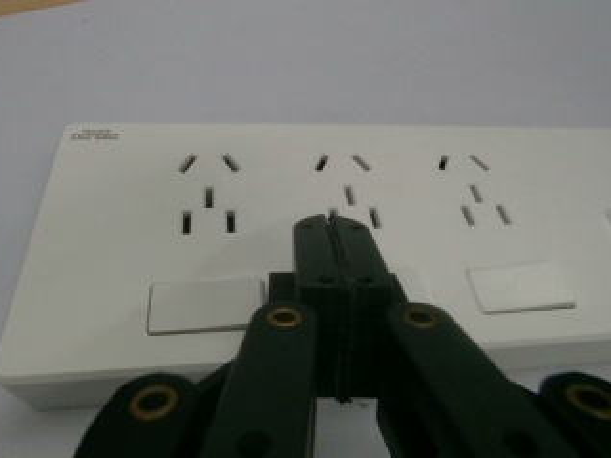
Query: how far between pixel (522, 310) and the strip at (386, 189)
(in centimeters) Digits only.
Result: 5.2
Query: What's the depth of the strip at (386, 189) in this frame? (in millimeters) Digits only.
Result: 137
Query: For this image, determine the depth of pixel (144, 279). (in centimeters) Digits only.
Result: 10.7
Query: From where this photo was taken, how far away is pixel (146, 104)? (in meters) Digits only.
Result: 0.181
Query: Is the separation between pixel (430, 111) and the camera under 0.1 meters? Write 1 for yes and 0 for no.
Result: 0
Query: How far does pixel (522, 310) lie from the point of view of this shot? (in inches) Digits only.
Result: 4.6
